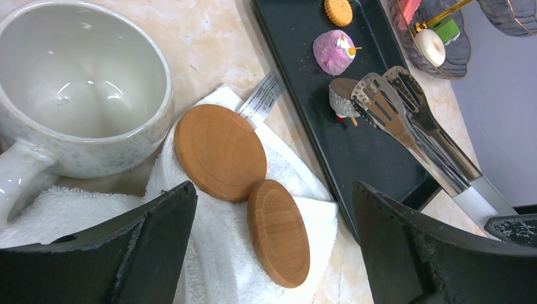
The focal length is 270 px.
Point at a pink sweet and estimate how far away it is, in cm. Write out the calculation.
Position in the image: (330, 55)
Edges: (319, 36), (348, 65)
Apparent span = √((348 − 319)² + (65 − 36)²) = 41 px
Actual span ≈ 5.2 cm
Depth = focal length × actual span / apparent span = 270 × 5.2 / 41 = 34.2 cm
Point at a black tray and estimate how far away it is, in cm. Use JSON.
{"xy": [360, 155], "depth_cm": 36.0}
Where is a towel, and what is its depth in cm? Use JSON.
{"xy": [224, 278], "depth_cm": 16.1}
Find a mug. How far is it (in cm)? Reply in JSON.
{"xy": [86, 94], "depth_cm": 20.2}
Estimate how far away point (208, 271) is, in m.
0.155
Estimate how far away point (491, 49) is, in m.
0.536
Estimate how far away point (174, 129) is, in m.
0.209
